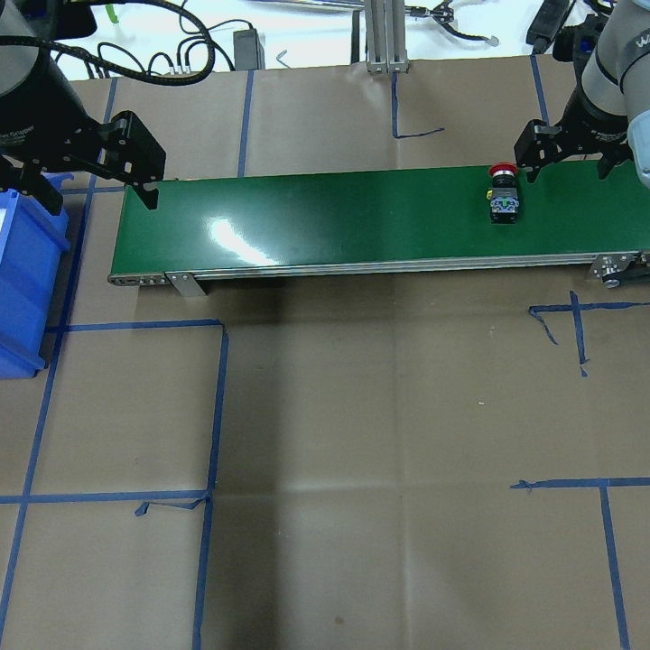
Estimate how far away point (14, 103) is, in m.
0.431
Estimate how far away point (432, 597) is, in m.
0.733
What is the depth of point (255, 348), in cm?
87.8
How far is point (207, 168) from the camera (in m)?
1.005
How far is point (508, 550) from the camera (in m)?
0.749
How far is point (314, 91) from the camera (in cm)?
106.2
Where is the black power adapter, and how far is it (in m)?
(249, 51), 1.210 m
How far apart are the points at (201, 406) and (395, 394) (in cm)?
26.0
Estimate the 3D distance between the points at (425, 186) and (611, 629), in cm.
60.3
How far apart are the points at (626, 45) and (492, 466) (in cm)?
49.4
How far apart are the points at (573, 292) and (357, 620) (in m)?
0.513
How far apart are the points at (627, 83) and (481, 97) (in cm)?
54.8
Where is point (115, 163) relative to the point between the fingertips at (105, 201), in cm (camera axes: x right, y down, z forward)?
3.6, -1.9, -6.4
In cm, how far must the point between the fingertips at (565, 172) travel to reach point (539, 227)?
8.6
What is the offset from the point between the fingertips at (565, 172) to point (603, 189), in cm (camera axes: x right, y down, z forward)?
7.3, 0.5, 7.2
